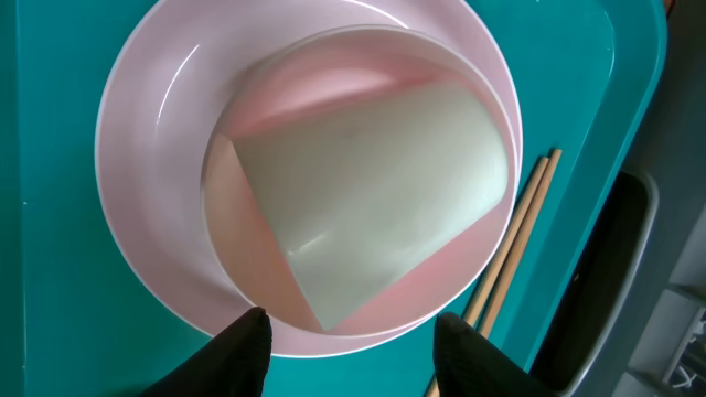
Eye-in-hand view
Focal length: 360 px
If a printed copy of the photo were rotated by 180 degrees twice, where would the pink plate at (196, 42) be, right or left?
left

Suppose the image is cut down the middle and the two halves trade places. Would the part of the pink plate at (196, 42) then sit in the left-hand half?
no

